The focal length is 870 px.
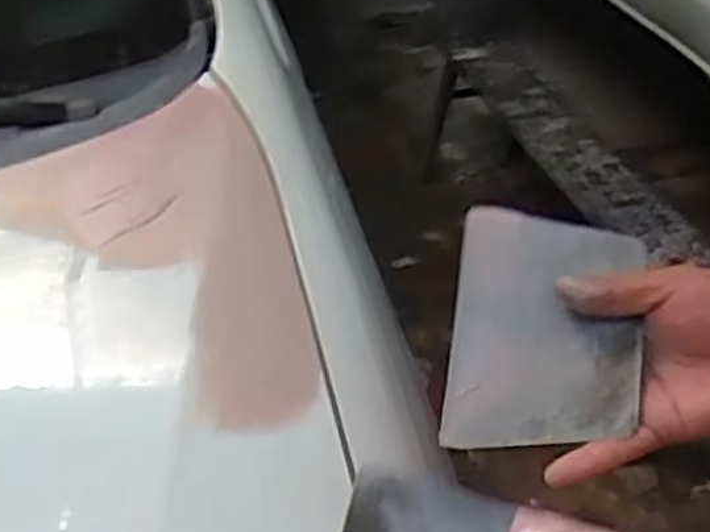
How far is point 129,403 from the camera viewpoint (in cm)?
73.9

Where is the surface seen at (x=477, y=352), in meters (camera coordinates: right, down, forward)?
(0.068, 0.049, 0.491)

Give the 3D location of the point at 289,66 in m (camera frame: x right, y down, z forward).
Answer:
(-0.080, -0.237, 1.045)

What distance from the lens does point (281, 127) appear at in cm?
112.8

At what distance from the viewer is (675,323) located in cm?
45.4

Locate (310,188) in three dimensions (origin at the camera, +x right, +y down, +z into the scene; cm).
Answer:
(-6.5, -10.9, 124.0)

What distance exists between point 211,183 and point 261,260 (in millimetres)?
106

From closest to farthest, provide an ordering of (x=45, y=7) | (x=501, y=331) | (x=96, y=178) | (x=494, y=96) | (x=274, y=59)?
1. (x=501, y=331)
2. (x=96, y=178)
3. (x=45, y=7)
4. (x=274, y=59)
5. (x=494, y=96)

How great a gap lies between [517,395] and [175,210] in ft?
1.200

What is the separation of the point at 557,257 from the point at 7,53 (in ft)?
2.250

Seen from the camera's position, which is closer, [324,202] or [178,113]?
[178,113]

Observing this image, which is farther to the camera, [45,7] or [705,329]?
[45,7]

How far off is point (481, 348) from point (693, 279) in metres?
0.114

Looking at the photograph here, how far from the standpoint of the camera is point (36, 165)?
2.392 ft

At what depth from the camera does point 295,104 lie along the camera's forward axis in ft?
3.600

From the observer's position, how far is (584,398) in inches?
18.42

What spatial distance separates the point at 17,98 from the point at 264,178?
24.2cm

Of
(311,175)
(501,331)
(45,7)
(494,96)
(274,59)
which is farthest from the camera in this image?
(494,96)

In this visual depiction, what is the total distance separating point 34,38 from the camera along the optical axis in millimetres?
907

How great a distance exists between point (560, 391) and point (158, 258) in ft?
1.128

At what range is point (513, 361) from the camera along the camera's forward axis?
0.487 metres

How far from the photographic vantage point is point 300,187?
4.012 ft
